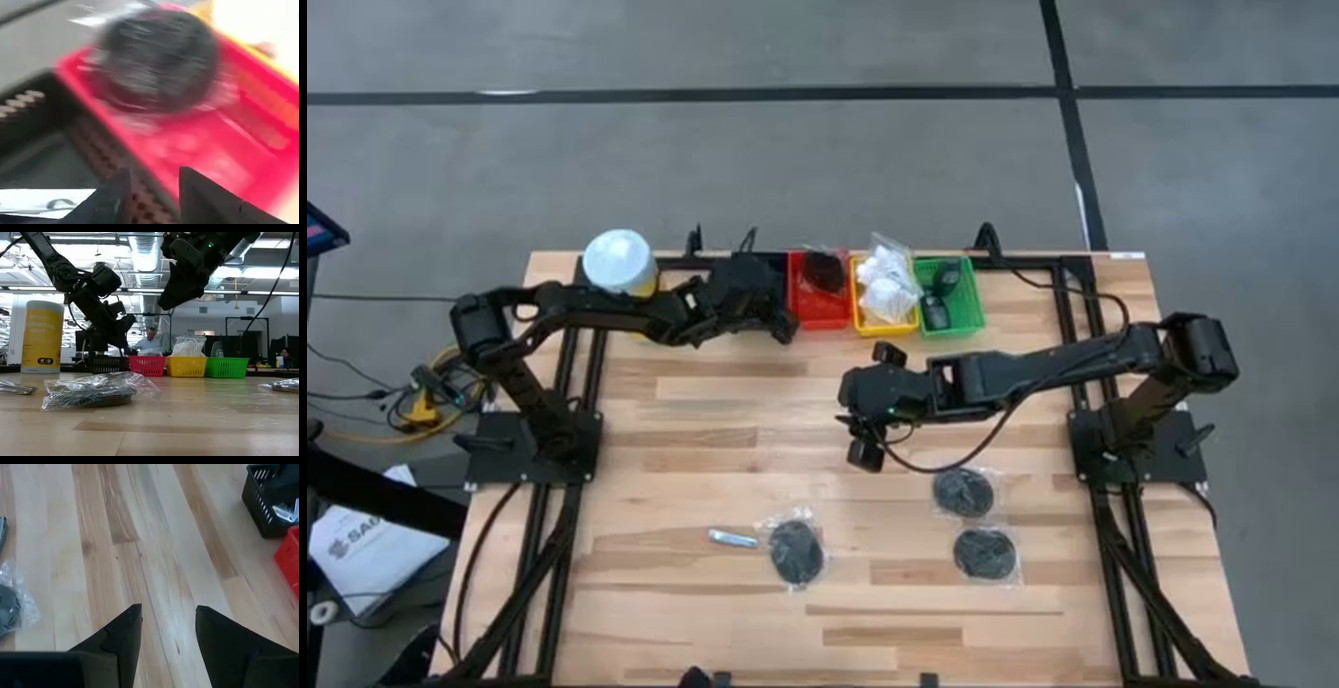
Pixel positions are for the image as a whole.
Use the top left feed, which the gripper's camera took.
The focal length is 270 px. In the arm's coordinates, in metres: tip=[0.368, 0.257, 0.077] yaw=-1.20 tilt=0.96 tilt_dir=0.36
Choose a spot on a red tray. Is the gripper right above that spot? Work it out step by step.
Red tray: at (264, 137)
Going straight down, the gripper lands at: (152, 210)
Gap right in the picture ~ 0.092 m
Gap up in the picture ~ 0.067 m
Picture right, in the arm's axes = (cos(yaw), sin(yaw)) = (cos(-1.20), sin(-1.20)) = (0.362, -0.932)
Picture up, in the arm's axes = (-sin(yaw), cos(yaw)) = (0.932, 0.362)
Move = gap right * picture right + gap up * picture up = 0.092 * (0.362, -0.932) + 0.067 * (0.932, 0.362) = (0.096, -0.061) m
New position = tip + move = (0.368, 0.257) + (0.096, -0.061) = (0.464, 0.196) m
Distance to move = sqrt(0.096**2 + (-0.061)**2) = 0.114 m
Lined up (within 0.02 m)? 0.114 >= 0.02, so no
